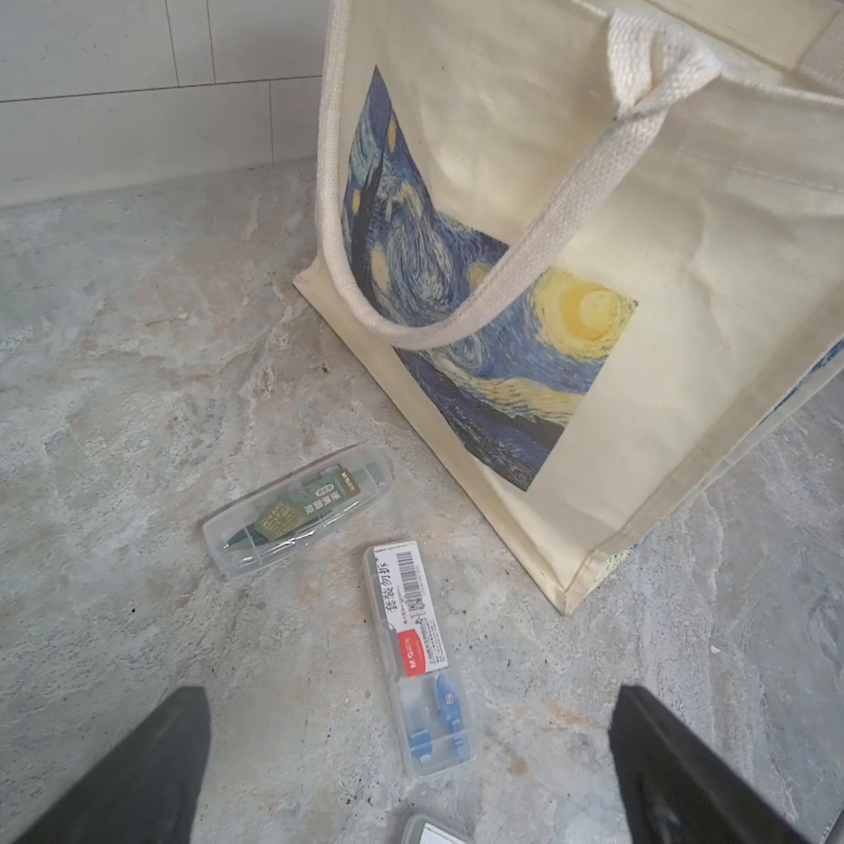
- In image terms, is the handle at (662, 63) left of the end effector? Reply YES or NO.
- NO
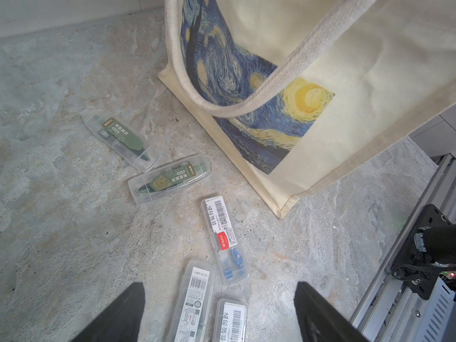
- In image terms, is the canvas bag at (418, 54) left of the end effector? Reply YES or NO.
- NO
